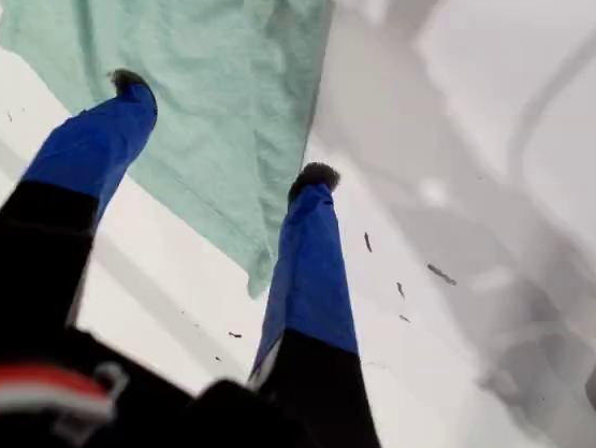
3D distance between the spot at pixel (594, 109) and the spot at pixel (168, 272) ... 11.3 in
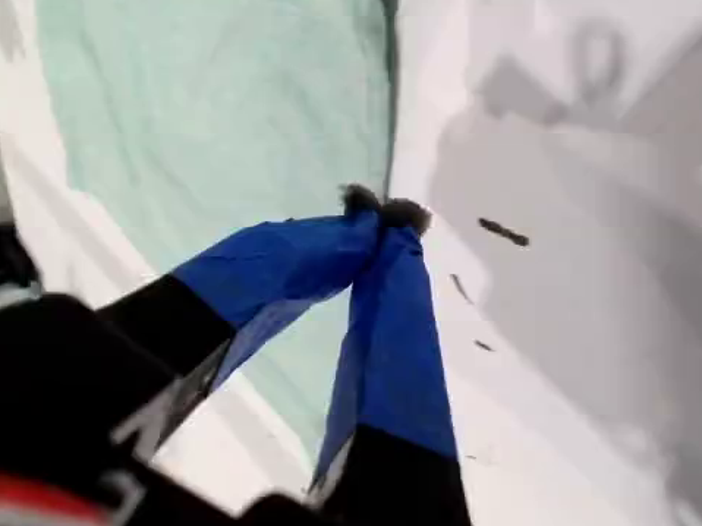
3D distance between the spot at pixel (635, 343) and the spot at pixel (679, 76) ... 2.1 in
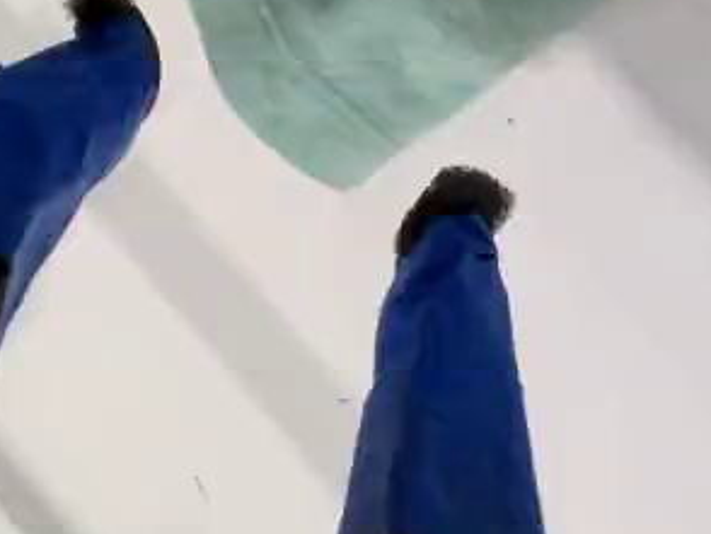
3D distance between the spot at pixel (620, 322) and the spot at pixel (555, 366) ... 0.9 in
